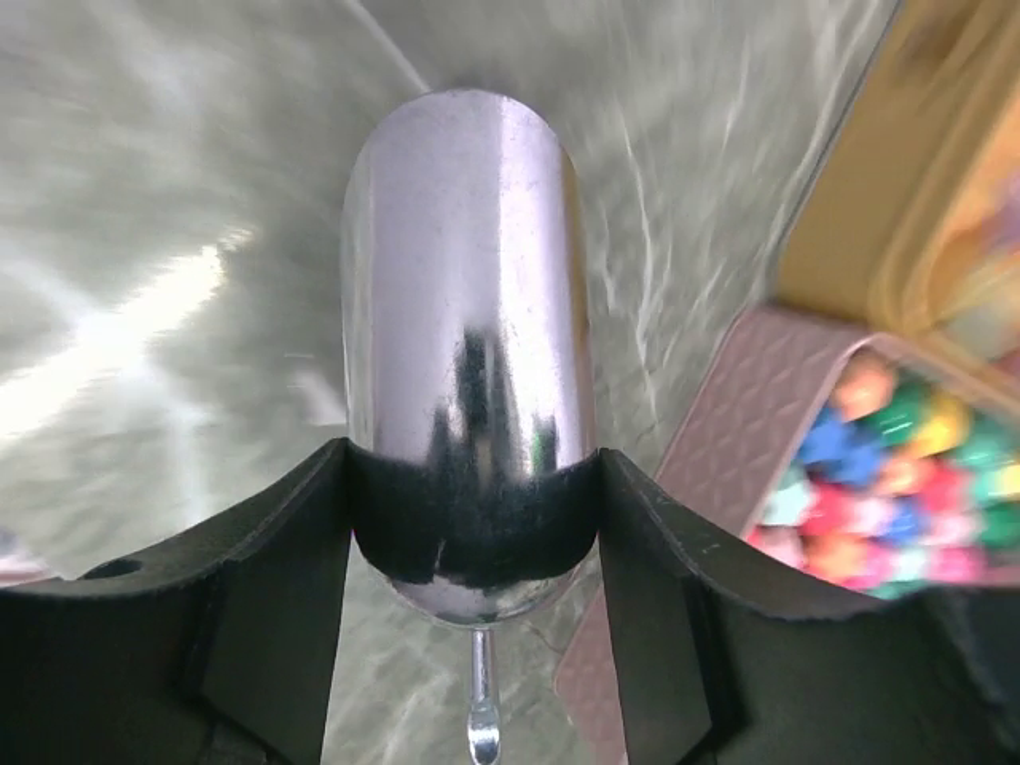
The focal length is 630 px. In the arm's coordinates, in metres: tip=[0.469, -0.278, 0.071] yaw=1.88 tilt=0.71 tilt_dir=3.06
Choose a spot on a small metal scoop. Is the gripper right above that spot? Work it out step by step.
Small metal scoop: at (466, 317)
Spot straight below the gripper: (483, 460)
Offset right in the image ~ -0.009 m
Offset up in the image ~ 0.038 m
Image right, in the arm's axes = (cos(yaw), sin(yaw)) = (cos(1.88), sin(1.88)) = (-0.304, 0.953)
Image up, in the arm's axes = (-sin(yaw), cos(yaw)) = (-0.953, -0.304)
Move = offset right * image right + offset up * image up = -0.009 * (-0.304, 0.953) + 0.038 * (-0.953, -0.304) = (-0.033, -0.020) m
New position = tip + move = (0.469, -0.278) + (-0.033, -0.020) = (0.436, -0.298) m
Length of the move = sqrt((-0.033)**2 + (-0.020)**2) = 0.039 m
Lined up (within 0.02 m)? 0.039 >= 0.02, so no
